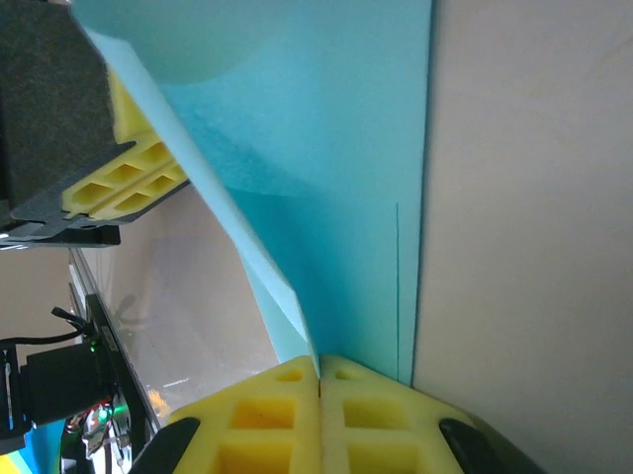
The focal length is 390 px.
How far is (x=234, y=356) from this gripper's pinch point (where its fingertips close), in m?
0.066

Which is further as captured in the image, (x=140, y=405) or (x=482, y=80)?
(x=140, y=405)

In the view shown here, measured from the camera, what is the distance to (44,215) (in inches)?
4.23

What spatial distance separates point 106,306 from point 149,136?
33.8cm

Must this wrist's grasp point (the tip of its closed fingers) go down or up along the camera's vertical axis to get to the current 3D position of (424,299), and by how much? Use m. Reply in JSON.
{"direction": "up", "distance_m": 0.021}

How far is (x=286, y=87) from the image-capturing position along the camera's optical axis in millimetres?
90

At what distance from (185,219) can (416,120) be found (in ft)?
0.432

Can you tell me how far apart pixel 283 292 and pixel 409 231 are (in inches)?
1.42

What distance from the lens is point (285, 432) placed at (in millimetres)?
60

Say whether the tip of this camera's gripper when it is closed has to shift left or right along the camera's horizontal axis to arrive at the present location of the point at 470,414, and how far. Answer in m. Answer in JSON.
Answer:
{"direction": "right", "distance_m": 0.027}

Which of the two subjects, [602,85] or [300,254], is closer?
[602,85]

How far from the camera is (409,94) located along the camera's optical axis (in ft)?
0.238

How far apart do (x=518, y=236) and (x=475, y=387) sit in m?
0.028

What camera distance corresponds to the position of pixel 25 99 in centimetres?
9.9

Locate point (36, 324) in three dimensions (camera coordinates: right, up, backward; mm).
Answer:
(-437, -137, -604)

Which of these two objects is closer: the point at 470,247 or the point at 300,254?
the point at 470,247

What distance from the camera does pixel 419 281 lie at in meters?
0.076

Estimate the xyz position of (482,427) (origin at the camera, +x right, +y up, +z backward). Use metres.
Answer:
(0.030, -0.034, -0.068)

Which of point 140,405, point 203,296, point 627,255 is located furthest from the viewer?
point 140,405

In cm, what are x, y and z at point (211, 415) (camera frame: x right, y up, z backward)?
(-1.7, -3.0, -6.5)

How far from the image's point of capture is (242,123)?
0.098 meters

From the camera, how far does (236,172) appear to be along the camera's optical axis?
103 millimetres

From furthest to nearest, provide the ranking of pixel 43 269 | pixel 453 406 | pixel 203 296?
pixel 43 269, pixel 203 296, pixel 453 406

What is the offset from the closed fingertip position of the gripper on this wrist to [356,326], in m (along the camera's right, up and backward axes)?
(0.008, 0.013, 0.003)

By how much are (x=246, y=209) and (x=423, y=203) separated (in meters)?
0.048

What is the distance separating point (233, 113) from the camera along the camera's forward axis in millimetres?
98
